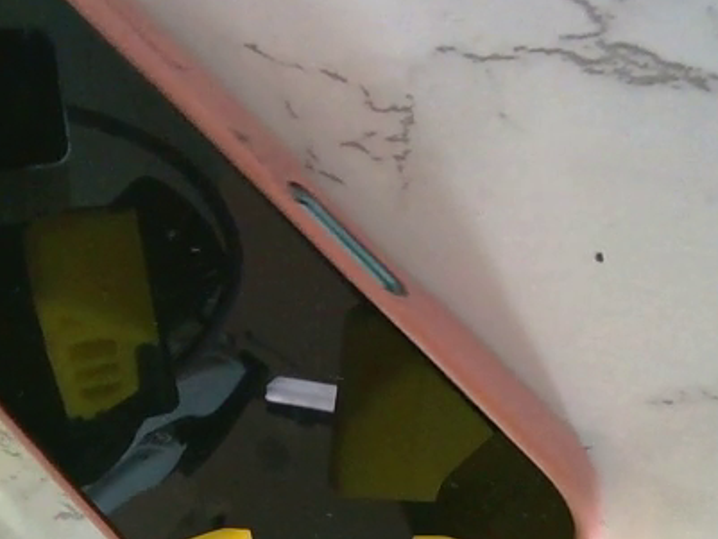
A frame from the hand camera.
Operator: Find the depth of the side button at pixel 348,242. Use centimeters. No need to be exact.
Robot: 9 centimeters
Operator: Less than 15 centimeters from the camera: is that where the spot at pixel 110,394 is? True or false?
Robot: true
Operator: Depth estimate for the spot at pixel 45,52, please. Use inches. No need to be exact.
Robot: 4 inches
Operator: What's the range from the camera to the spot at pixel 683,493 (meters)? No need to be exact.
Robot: 0.09 meters
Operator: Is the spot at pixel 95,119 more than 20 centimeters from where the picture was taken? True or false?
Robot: false
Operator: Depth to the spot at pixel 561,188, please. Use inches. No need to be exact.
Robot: 3 inches
